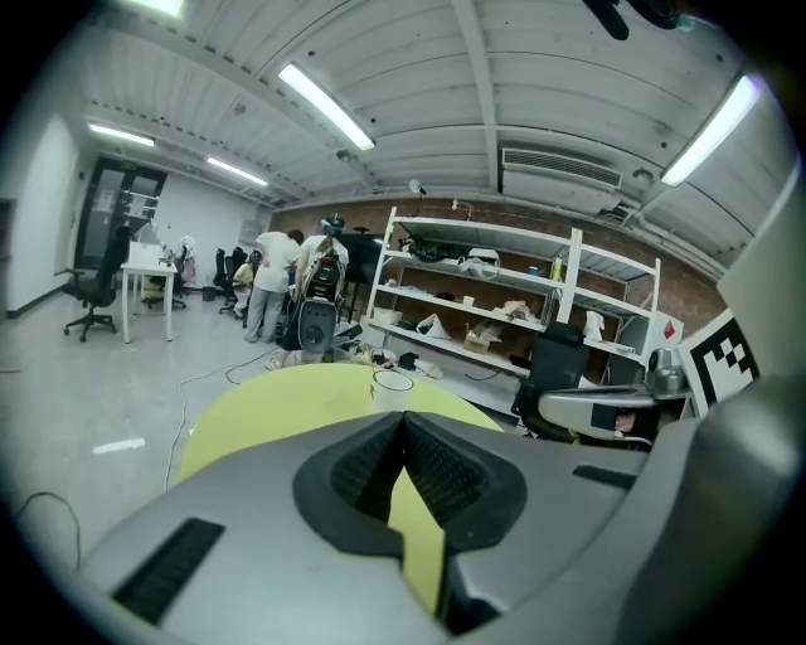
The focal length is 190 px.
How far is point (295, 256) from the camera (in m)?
2.315
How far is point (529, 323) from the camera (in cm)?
169.9
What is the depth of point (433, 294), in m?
2.826
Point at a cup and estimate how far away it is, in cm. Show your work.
Location: (391, 391)
Edge pixels: (369, 392), (409, 392)
Span in the image = 409 - 369 = 40 px
True span ≈ 7.5 cm
Depth = focal length · true span / span in the image = 190 · 7.5 / 40 = 35.6 cm
